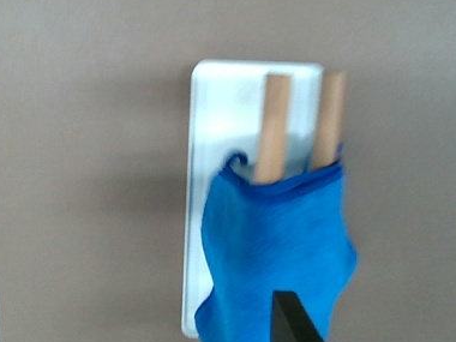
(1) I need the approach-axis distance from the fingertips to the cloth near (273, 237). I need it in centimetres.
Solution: About 10.3 centimetres.
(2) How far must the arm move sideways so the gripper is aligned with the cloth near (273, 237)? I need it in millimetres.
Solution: 73 millimetres right, more or less.
